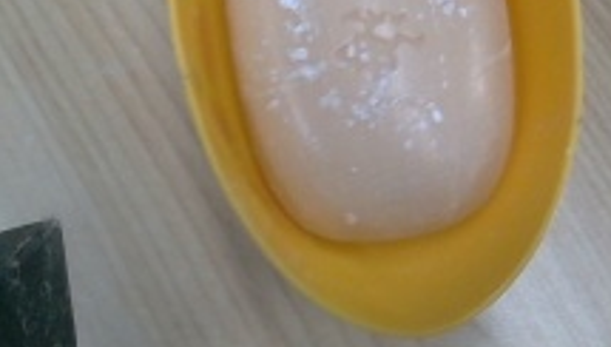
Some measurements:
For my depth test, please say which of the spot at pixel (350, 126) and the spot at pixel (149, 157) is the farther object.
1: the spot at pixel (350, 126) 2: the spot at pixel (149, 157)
2: the spot at pixel (149, 157)
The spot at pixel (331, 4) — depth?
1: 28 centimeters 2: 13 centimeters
2: 13 centimeters
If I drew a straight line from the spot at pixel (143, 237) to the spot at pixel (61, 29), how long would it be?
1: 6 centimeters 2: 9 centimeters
1: 6 centimeters
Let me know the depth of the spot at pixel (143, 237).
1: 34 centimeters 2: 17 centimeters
2: 17 centimeters
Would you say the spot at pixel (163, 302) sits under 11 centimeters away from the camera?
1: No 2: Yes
1: No
